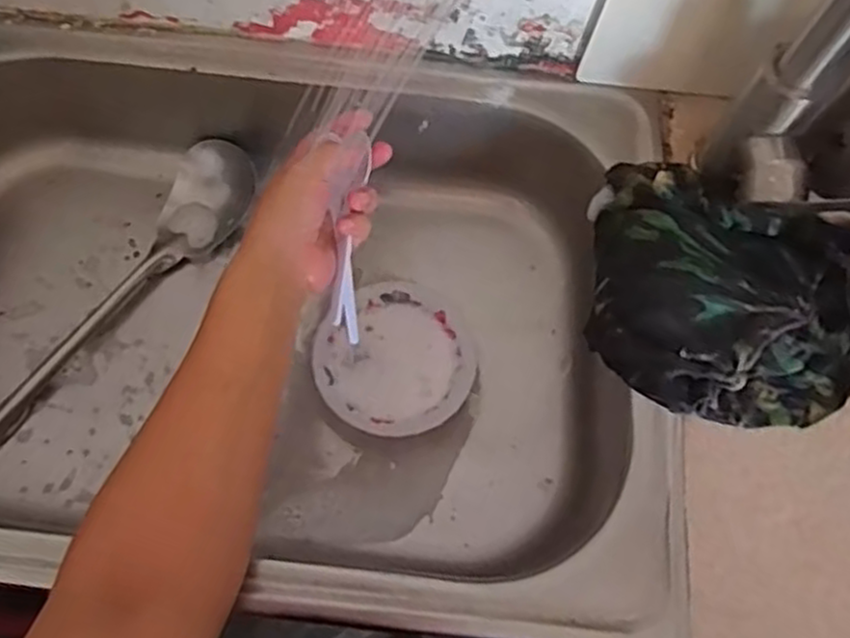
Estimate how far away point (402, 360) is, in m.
0.587
